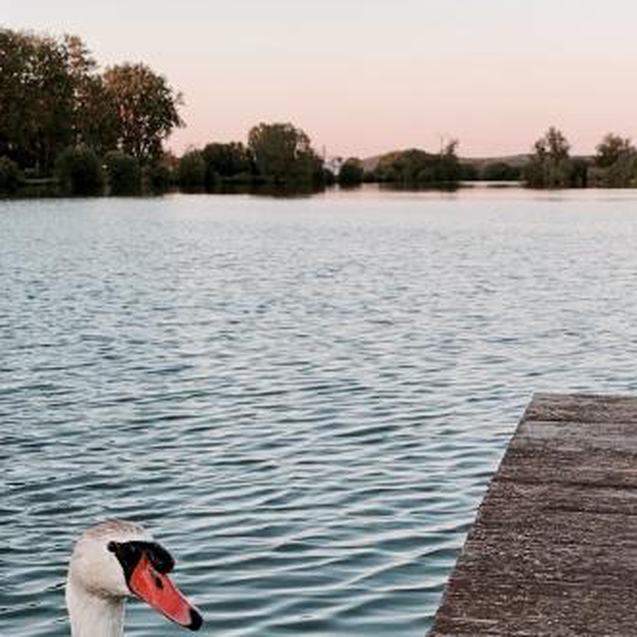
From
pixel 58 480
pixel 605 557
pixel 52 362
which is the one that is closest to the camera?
pixel 605 557

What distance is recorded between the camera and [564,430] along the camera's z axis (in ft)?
17.6

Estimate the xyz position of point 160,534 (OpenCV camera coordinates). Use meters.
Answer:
(-0.94, 1.29, 8.26)

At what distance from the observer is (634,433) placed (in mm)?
5262

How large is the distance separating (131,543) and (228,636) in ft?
11.3

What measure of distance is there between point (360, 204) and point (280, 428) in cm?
6745

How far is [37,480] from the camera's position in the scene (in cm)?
977

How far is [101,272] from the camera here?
95.4 ft

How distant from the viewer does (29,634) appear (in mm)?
6558

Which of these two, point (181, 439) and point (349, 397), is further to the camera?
point (349, 397)

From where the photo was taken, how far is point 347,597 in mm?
6957

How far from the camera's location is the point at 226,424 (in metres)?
11.7

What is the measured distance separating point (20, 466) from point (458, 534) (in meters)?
3.69

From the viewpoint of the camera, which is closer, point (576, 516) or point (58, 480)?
point (576, 516)

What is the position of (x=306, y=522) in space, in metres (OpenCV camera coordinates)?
(-0.07, 1.26, 8.46)

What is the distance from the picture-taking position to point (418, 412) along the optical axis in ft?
39.7

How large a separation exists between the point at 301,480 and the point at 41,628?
10.5 feet

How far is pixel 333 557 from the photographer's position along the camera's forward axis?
7.69 metres

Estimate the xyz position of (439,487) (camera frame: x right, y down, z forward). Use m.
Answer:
(0.83, 1.16, 9.30)

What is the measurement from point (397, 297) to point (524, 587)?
65.0 ft

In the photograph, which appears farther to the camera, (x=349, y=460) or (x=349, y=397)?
(x=349, y=397)

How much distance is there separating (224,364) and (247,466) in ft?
17.6

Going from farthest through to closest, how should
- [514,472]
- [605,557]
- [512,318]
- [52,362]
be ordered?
[512,318] > [52,362] > [514,472] > [605,557]
